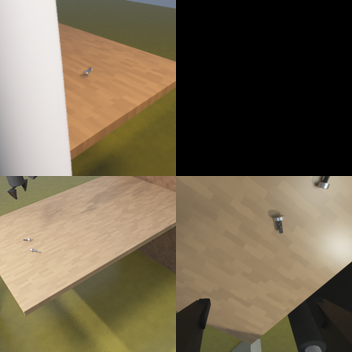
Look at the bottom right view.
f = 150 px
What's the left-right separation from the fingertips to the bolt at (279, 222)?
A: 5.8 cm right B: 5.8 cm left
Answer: A: 5.8 cm right
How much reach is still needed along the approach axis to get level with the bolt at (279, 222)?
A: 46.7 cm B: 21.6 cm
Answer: B: 21.6 cm
